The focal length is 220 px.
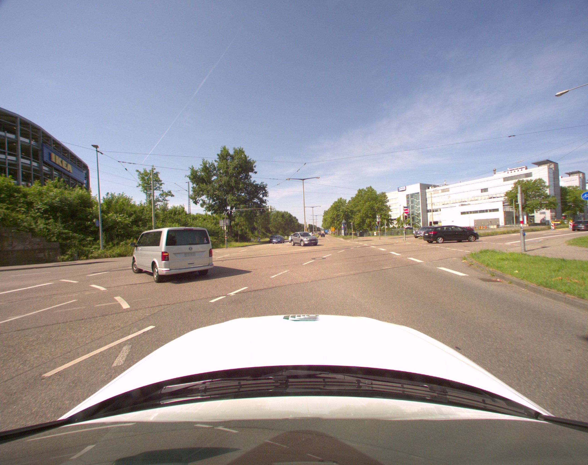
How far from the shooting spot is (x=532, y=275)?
225 inches

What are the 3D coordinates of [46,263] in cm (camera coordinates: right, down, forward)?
(-2033, 260, 1777)

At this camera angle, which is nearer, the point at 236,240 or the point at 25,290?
the point at 25,290

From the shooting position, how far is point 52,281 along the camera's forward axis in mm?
9330

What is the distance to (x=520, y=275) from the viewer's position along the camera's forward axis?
5.79 meters

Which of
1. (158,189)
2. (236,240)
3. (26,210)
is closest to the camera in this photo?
(26,210)

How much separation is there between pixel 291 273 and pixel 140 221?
98.3 ft

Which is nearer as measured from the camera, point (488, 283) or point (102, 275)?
point (488, 283)

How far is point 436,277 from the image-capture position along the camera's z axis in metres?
6.85

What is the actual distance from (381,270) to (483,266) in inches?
130

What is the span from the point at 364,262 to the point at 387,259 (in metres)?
1.49

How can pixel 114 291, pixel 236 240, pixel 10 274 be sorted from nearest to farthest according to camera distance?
pixel 114 291
pixel 10 274
pixel 236 240

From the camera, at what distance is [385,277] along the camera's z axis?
7147 mm

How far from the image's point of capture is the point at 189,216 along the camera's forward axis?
42.8 metres

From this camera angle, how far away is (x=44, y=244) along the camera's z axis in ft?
58.9

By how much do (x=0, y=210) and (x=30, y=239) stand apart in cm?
320

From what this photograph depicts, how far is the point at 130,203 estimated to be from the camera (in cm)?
3041

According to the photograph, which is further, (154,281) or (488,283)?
(154,281)

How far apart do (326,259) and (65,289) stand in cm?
1073

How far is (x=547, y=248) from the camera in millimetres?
12205

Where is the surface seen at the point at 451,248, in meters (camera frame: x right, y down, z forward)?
(10.31, 1.17, 14.78)

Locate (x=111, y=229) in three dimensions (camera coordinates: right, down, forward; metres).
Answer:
(-19.33, -0.14, 22.84)

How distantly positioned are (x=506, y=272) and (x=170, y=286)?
10223 millimetres
